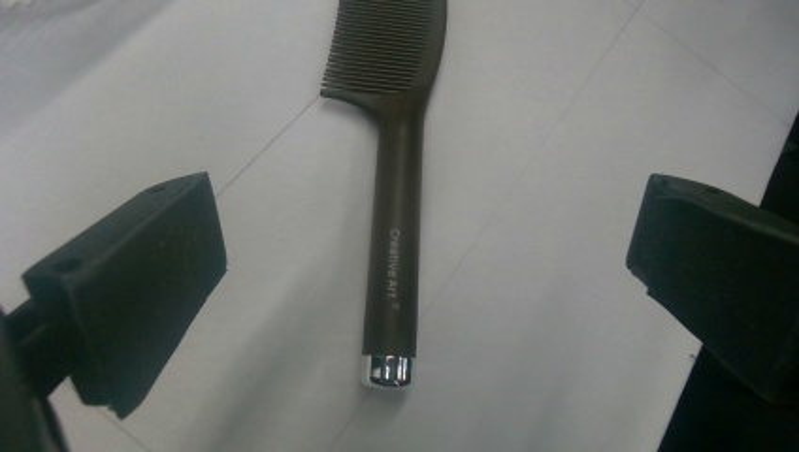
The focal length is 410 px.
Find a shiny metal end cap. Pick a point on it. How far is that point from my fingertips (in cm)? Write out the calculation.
Where the fingertips would meet: at (417, 208), depth ≈ 10.8 cm
Shiny metal end cap: at (387, 370), depth ≈ 13.8 cm
Forward = object depth − fingertip depth = 13.8 − 10.8 = 3.0 cm
Right of the fingertips ≈ -0.9 cm
Down from the fingertips ≈ 5.3 cm
Total distance = √(forward² + right² + down²) = √(3.0² + (-0.9)² + 5.3²) = 6.2 cm
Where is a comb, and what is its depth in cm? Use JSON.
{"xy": [387, 48], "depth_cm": 18.4}
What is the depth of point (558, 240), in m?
0.18
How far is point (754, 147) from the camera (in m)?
0.22
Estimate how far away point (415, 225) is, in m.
0.16
